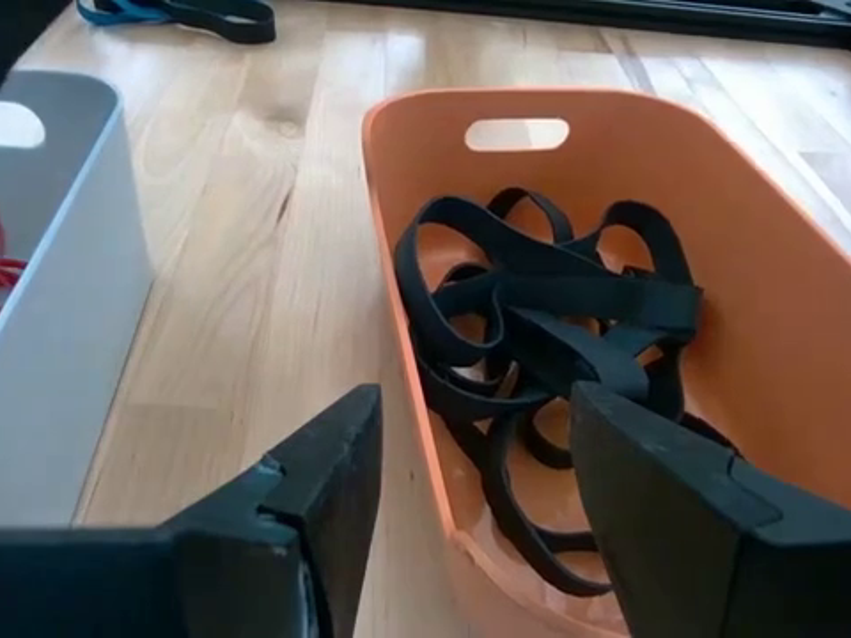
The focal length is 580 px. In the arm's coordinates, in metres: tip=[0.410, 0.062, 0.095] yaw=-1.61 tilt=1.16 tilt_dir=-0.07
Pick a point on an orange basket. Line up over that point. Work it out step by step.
Orange basket: pixel (823, 380)
Where the gripper would land: (421, 601)
Gap right in the picture ≈ 0.132 m
Gap up in the picture ≈ 0.058 m
Picture right, in the arm's axes = (cos(yaw), sin(yaw)) = (cos(-1.61), sin(-1.61)) = (-0.039, -0.999)
Picture up, in the arm's axes = (-sin(yaw), cos(yaw)) = (0.999, -0.039)
Move = gap right × picture right + gap up × picture up = 0.132 × (-0.039, -0.999) + 0.058 × (0.999, -0.039) = (0.053, -0.134) m
New position = tip + move = (0.410, 0.062) + (0.053, -0.134) = (0.463, -0.072) m
Length of the move = √(0.053² + (-0.134)²) = 0.144 m
Already lined up (within 0.02 m)? 0.144 ≥ 0.02, so no
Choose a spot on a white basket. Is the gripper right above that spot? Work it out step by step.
White basket: pixel (2, 454)
Where the gripper would land: (421, 601)
Gap right in the picture ≈ -0.103 m
Gap up in the picture ≈ 0.007 m
Picture right, in the arm's axes = (cos(yaw), sin(yaw)) = (cos(-1.61), sin(-1.61)) = (-0.039, -0.999)
Picture up, in the arm's axes = (-sin(yaw), cos(yaw)) = (0.999, -0.039)
Move = gap right × picture right + gap up × picture up = -0.103 × (-0.039, -0.999) + 0.007 × (0.999, -0.039) = (0.011, 0.103) m
New position = tip + move = (0.410, 0.062) + (0.011, 0.103) = (0.421, 0.165) m
Length of the move = √(0.011² + 0.103²) = 0.104 m
Lined up (within 0.02 m)? 0.104 ≥ 0.02, so no
